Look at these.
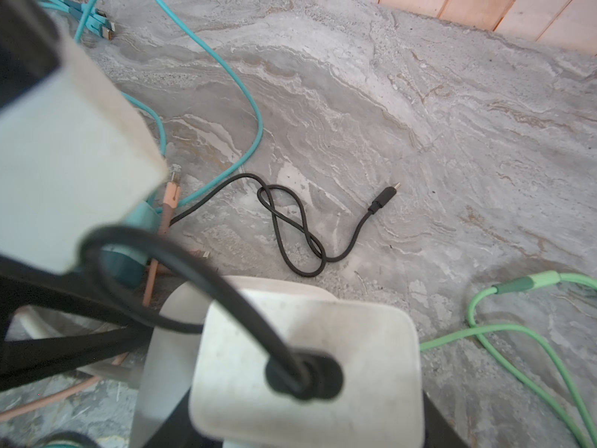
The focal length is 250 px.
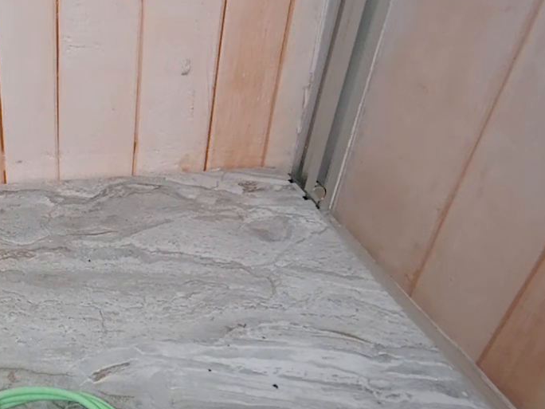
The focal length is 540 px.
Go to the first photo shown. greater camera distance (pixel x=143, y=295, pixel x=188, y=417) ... pixel x=143, y=295
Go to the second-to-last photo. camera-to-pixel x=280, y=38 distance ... 23 centimetres
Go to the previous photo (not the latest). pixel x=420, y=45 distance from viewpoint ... 24 centimetres
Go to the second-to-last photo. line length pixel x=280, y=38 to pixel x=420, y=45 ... 14 centimetres
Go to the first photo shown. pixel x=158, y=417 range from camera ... 11 centimetres
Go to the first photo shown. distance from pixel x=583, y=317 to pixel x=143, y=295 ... 29 centimetres
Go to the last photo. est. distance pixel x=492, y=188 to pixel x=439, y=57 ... 10 centimetres
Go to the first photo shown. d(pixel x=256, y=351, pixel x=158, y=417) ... 8 centimetres
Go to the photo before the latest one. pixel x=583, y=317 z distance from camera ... 17 centimetres
